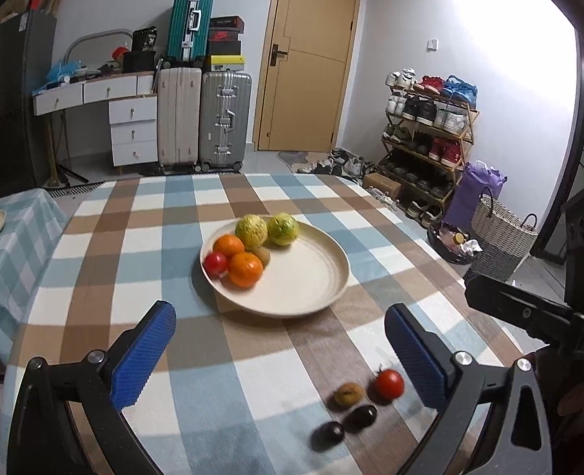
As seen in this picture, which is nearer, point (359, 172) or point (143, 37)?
point (143, 37)

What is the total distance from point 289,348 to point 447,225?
1.110m

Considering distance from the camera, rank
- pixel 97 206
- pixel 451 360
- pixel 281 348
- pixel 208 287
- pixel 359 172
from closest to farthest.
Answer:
pixel 451 360, pixel 281 348, pixel 208 287, pixel 97 206, pixel 359 172

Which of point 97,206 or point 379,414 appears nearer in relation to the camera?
point 379,414

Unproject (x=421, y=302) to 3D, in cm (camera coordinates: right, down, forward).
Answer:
(21.1, 10.5, 36.0)

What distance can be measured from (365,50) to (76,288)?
3.547 metres

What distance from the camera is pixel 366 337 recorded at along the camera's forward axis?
0.972ft

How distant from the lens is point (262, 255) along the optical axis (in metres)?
0.362

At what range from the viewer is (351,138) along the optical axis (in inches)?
120.55

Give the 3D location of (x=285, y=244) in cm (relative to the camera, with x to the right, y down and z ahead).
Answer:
(-1.1, 1.2, 41.1)

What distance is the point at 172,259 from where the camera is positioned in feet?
1.118

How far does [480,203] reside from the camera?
104.9cm

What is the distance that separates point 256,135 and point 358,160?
119.5 centimetres

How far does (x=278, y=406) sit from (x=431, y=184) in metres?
1.934

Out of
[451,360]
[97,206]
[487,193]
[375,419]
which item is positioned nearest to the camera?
[451,360]

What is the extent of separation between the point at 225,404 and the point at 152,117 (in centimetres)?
194.3

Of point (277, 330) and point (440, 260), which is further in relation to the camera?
point (440, 260)

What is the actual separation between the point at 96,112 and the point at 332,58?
2685 mm

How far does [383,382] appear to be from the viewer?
22.2 centimetres

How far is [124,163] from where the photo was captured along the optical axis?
1606 mm

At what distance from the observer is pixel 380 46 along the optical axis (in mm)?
2234

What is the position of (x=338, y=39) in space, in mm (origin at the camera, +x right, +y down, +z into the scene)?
(616, -2437, 2371)

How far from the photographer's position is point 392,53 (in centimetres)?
209.6
